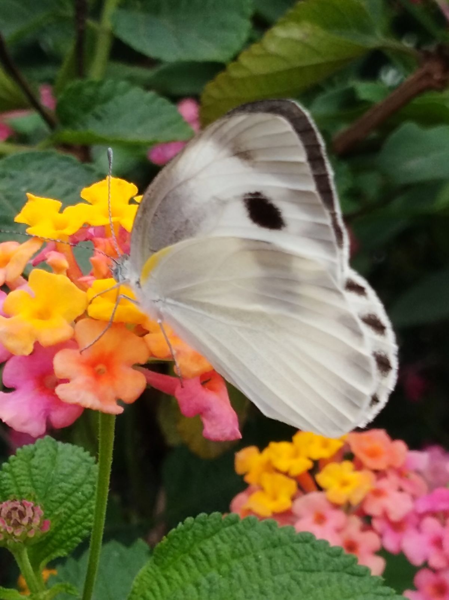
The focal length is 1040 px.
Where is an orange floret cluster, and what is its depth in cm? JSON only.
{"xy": [335, 490], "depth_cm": 12.0}
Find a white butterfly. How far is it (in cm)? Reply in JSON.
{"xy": [265, 271], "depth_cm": 10.9}
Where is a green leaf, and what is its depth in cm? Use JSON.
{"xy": [116, 115], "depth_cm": 13.9}
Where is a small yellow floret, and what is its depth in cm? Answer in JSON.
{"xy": [344, 482], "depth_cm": 12.2}
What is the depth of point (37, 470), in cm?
10.7
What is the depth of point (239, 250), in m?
0.11
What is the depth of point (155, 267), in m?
0.11
